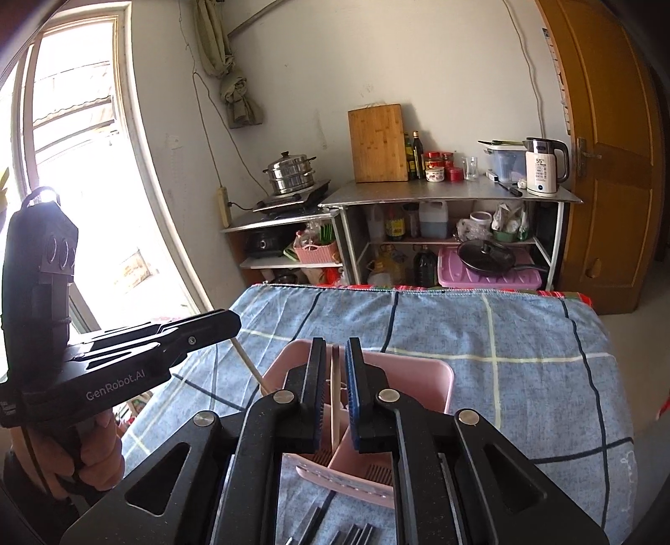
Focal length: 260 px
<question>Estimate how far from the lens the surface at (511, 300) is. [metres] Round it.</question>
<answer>0.38</answer>
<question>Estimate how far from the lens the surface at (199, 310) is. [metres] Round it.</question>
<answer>1.38</answer>
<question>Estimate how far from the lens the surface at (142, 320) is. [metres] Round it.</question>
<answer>2.13</answer>
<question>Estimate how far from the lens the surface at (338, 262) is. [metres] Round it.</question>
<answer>1.27</answer>
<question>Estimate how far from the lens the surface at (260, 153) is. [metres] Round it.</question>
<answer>1.56</answer>
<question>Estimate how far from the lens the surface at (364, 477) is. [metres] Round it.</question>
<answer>0.22</answer>
